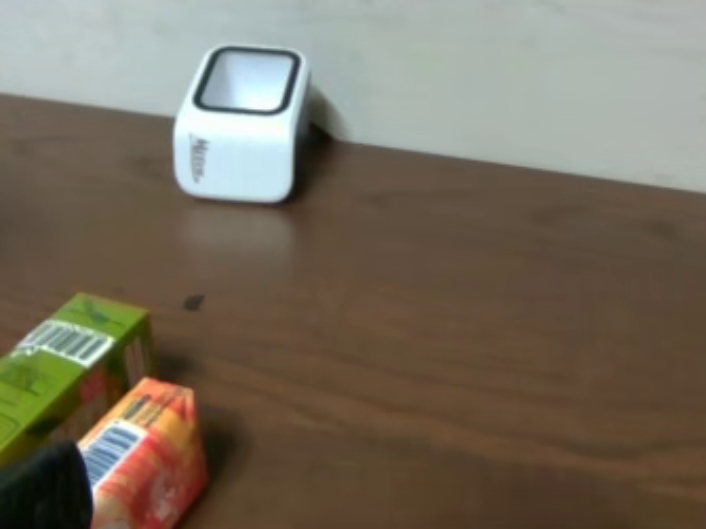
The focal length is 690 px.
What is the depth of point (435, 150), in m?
0.617
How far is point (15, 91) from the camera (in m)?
0.666
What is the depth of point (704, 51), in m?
0.534
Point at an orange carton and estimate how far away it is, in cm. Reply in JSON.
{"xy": [142, 445], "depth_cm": 24.0}
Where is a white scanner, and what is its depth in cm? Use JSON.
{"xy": [241, 127], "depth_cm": 48.5}
